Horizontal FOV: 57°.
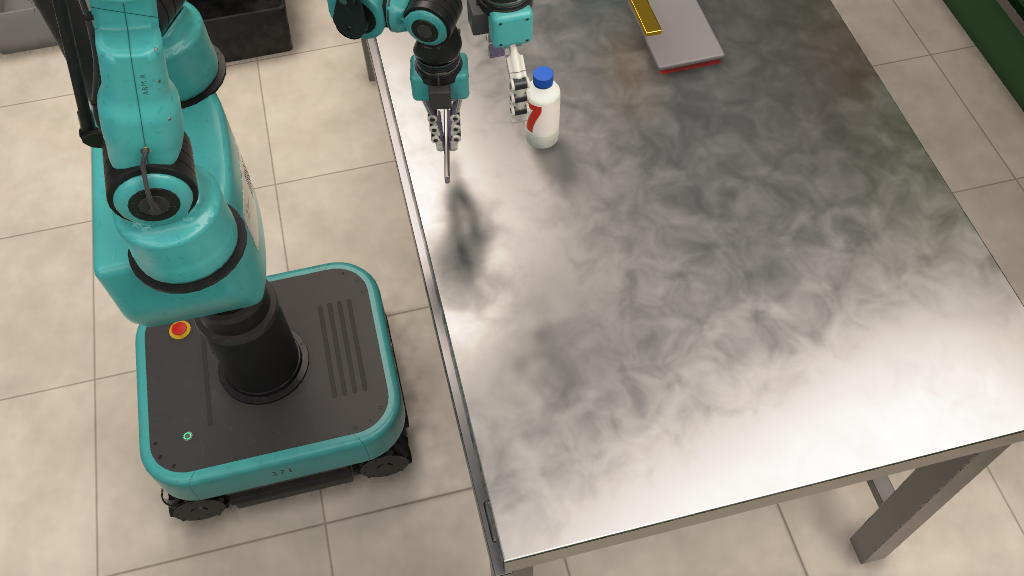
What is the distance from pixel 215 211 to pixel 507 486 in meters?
0.55

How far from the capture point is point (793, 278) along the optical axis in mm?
1442

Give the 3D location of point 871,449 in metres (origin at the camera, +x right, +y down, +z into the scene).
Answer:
(0.493, 0.222, 1.292)

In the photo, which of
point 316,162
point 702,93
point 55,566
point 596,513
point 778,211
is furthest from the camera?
point 316,162

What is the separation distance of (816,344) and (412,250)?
4.421 ft

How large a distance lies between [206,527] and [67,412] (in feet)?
1.57

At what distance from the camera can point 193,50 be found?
58.19 inches

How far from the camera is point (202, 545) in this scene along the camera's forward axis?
82.39 inches

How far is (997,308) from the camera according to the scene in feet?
4.62

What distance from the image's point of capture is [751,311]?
4.631ft

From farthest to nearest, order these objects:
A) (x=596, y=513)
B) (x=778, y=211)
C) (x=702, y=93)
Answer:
(x=702, y=93) → (x=778, y=211) → (x=596, y=513)

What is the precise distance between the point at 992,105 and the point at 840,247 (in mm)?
1640

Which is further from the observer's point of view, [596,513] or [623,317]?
[623,317]

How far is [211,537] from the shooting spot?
6.896ft

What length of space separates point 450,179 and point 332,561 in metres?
0.98

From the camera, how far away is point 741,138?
1.59 meters

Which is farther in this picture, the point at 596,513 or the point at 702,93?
the point at 702,93

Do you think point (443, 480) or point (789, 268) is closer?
point (789, 268)

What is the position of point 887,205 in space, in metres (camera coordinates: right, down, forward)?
(0.603, -0.133, 1.514)

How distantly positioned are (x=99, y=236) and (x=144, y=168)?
11.19 inches

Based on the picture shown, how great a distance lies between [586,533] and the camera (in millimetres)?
1235

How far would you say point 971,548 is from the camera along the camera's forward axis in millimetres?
2069

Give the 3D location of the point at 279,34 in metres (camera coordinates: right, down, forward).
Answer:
(-0.701, -0.765, 2.842)
